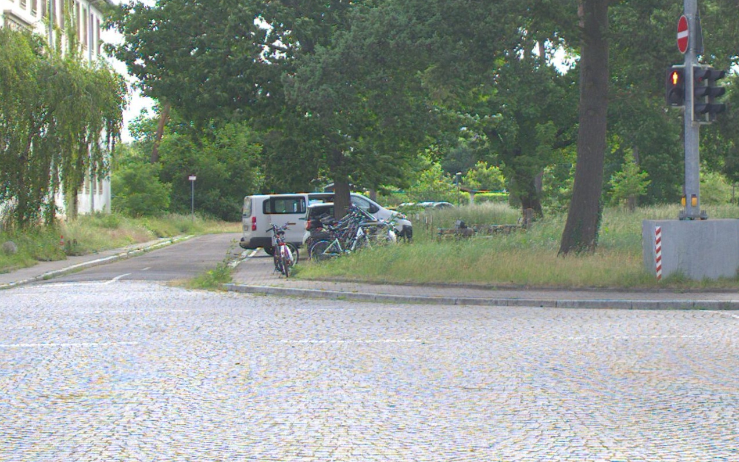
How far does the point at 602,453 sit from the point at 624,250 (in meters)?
27.7

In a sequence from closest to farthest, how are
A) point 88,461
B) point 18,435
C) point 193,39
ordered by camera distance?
point 88,461, point 18,435, point 193,39

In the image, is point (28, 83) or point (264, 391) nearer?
point (264, 391)

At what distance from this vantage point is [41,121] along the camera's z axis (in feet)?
202

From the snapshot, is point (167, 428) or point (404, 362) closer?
point (167, 428)

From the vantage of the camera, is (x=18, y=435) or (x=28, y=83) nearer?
(x=18, y=435)

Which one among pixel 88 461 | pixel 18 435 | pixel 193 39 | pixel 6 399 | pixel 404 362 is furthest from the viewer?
pixel 193 39

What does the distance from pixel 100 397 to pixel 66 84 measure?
4637 cm

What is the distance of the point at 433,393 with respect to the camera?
15462 mm

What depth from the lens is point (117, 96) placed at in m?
60.9

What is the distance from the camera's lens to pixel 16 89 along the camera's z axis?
60336 mm

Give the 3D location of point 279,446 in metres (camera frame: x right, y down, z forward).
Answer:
(-0.55, 1.30, 12.05)

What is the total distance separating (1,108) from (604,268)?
1278 inches

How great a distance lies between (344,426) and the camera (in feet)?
43.2

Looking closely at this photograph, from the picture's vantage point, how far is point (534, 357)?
19.0 meters

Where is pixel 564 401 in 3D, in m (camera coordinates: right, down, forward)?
(1.45, 1.26, 14.74)

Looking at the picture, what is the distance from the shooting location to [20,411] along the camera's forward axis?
14356 mm

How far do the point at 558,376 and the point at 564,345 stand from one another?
3244 mm

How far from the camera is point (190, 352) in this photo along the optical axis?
19.7 meters

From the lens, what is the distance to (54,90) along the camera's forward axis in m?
60.8

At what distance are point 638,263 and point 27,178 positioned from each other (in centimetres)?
2815

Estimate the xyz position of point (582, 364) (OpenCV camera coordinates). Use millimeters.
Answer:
(1938, 1210, 18130)

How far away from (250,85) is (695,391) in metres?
35.0
